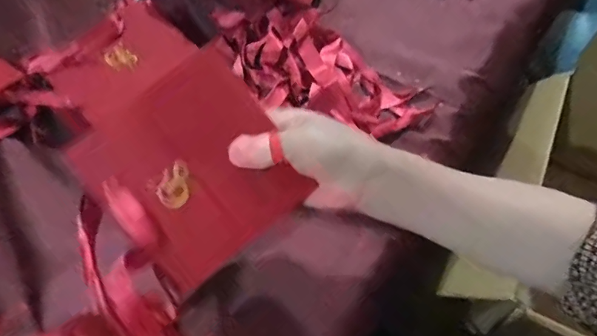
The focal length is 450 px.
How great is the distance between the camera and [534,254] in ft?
1.174

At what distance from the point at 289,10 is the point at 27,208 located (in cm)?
35.6

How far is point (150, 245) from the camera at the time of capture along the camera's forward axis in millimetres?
331

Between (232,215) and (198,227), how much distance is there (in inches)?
1.09

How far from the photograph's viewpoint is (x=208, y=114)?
0.334m

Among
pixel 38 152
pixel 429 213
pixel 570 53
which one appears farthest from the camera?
pixel 570 53

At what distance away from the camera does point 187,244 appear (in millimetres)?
342

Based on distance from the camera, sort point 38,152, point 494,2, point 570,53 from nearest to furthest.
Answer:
point 38,152 < point 494,2 < point 570,53

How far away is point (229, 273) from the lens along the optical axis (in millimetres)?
383

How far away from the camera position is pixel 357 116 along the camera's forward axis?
482 millimetres

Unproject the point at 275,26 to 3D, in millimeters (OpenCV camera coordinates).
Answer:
(-27, -163, 513)

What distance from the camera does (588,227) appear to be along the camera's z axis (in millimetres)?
345

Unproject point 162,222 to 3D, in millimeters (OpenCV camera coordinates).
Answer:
(-102, 41, 335)

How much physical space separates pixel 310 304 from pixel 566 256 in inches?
8.22

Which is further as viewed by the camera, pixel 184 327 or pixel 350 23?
pixel 350 23

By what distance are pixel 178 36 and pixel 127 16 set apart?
0.215ft

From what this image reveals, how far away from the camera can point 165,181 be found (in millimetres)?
336

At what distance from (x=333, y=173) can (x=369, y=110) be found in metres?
0.165

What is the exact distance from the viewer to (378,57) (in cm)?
57.9

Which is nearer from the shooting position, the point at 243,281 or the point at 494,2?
the point at 243,281

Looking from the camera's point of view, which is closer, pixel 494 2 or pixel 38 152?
pixel 38 152

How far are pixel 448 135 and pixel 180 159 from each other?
0.948ft

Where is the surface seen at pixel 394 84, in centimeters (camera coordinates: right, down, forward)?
(11.0, -9.5, 50.9)
